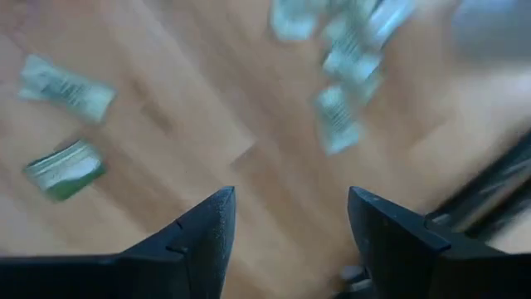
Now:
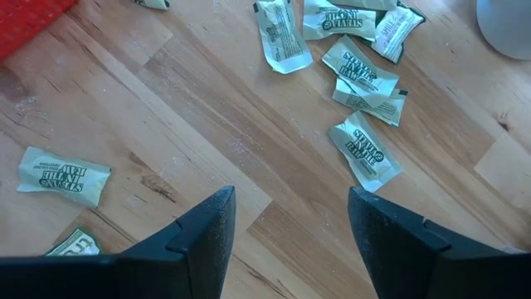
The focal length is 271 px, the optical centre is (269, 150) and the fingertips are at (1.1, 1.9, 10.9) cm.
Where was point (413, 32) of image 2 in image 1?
[399, 29]
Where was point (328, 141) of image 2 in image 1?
[311, 104]
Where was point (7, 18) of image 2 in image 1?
out of view
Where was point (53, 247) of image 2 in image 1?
[55, 151]
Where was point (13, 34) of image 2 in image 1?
out of view
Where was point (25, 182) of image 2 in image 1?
[26, 87]
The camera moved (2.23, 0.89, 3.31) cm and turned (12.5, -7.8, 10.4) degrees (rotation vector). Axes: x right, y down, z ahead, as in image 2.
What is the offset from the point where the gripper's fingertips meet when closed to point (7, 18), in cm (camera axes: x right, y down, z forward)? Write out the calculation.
Match in image 1: out of view, so can't triangulate
Depth ≈ 17.5 cm
Right of the camera ≈ -17.1 cm
Down from the camera ≈ -8.6 cm
Offset = (right, down, depth) − fingertips = (-17.1, -8.6, 17.5) − (1.1, 1.9, 10.9) = (-18.2, -10.5, 6.6) cm
Between the fingers? no
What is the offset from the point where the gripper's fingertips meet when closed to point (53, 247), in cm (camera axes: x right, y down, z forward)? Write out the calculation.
Match in image 1: (55, 151)
Lens distortion: small
With the camera's turn undone = (55, 151) rotated by (-12.5, 7.8, -10.4) degrees = (111, 242)
Parallax in x = 111 − 53 = 58 px
Pixels from centre = 111 − 269 = -158 px
Depth = (focal length × move right − pixels from centre × move ahead) / parallax = (271 × 2.23 − (-158) × 3.31) / 58 = (604.33 − (-522.98)) / 58 = 1127.31 / 58 = 19.4 cm
Right of the camera ≈ -15.7 cm
Down from the camera ≈ 7.1 cm
Offset = (right, down, depth) − fingertips = (-15.7, 7.1, 19.4) − (1.1, 1.9, 10.9) = (-16.8, 5.2, 8.5) cm
Between the fingers? no
